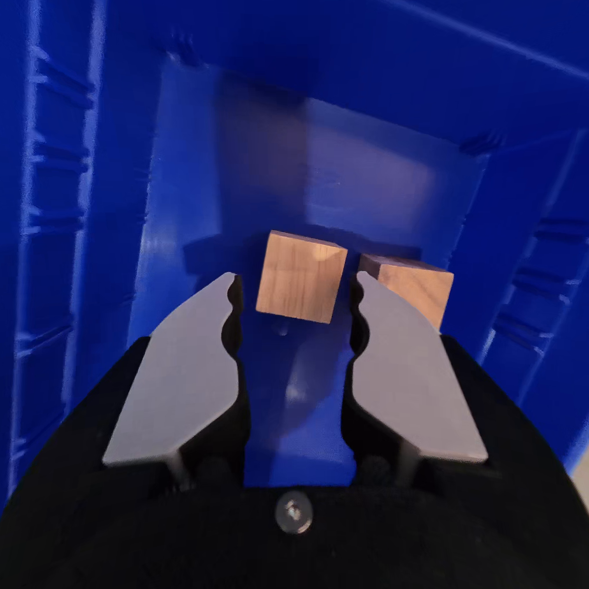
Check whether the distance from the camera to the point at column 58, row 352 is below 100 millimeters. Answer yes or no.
No

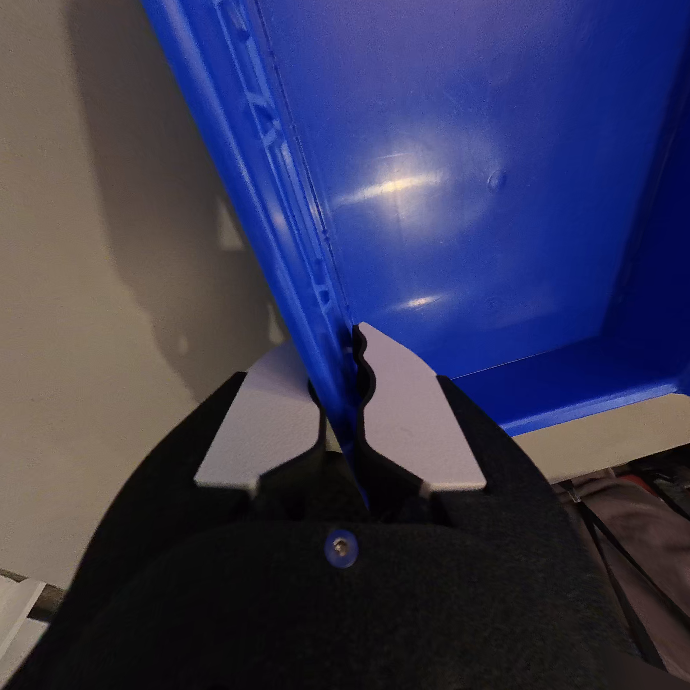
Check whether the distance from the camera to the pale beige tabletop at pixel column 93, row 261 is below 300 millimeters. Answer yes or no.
Yes

